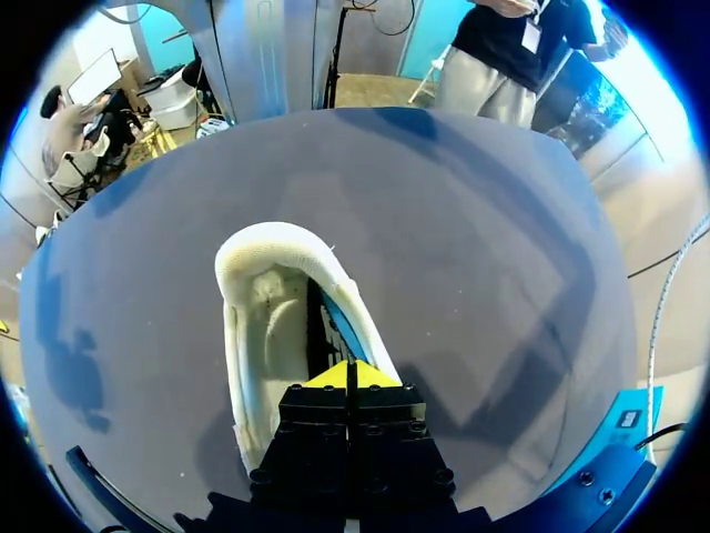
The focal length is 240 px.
**Question:** which is deeper the spot at pixel [338, 391] or the spot at pixel [266, 97]
**Answer:** spot at pixel [266, 97]

**Question:** Along the viewing direction, how far away is the spot at pixel [490, 150] in mm? Leave out the unit.
**Answer:** 292

**Question:** Would you say the spot at pixel [189, 260] sits under 90 mm away from the camera? (yes/no)
**Answer:** No.

**Question:** Work out how far the spot at pixel [292, 176] is from the camera's viewpoint. Give it in mm. Leave out the unit.
**Answer:** 227

**Question:** For the log: distance between the spot at pixel [338, 391] and the spot at pixel [266, 97] in mm? Leave out the unit.
**Answer:** 635

